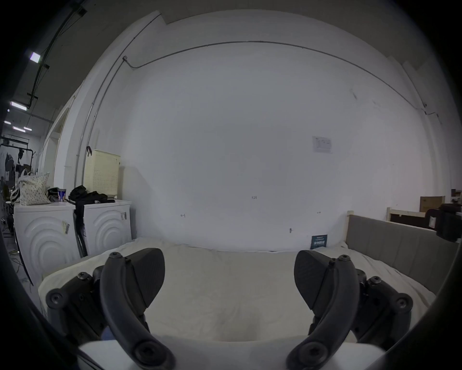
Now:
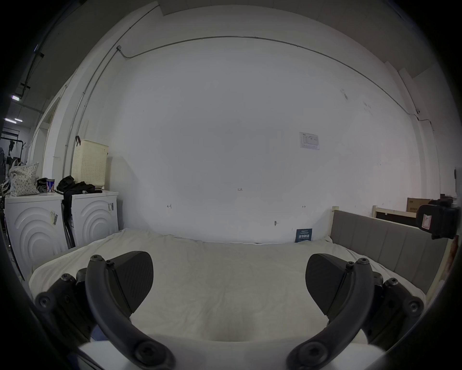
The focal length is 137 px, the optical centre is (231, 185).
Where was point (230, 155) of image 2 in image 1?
[243, 162]
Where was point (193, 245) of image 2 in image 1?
[208, 255]
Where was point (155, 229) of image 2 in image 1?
[168, 237]
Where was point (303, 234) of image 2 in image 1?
[318, 241]
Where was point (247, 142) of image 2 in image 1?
[259, 149]
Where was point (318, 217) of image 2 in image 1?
[333, 223]
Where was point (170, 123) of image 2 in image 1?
[181, 132]
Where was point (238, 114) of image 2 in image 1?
[249, 121]
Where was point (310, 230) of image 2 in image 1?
[325, 236]
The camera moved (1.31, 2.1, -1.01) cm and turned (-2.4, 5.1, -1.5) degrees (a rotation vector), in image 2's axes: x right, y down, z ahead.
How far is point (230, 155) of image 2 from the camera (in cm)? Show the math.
Same point in image 1: (243, 162)
Lens distortion: small
Without the rotation = (243, 162) rotated by (2.4, -5.1, 1.5) degrees = (231, 156)
Shift in x = 231 − 230 = 1 px, too small to triangulate
Estimated depth ≈ 118.2 cm
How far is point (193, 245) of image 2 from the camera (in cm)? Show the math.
Same point in image 1: (208, 255)
Lens distortion: too large to triangulate
Estimated depth ≈ 96.5 cm
